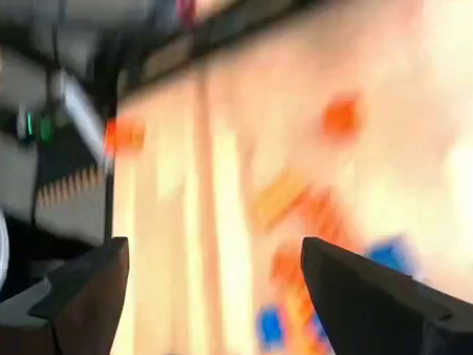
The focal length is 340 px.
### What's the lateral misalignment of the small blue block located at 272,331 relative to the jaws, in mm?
right: 73

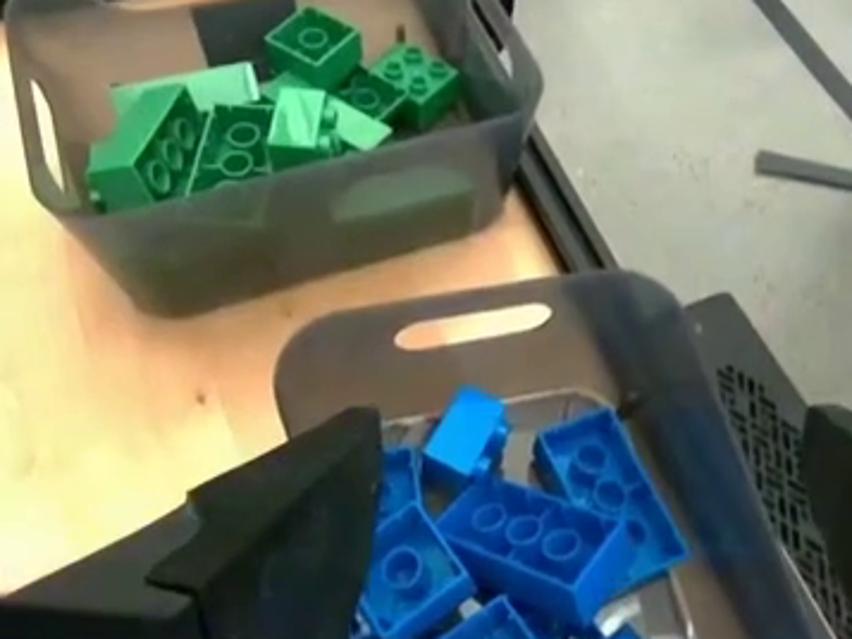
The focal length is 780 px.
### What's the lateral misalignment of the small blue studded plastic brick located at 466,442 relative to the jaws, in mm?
left: 34

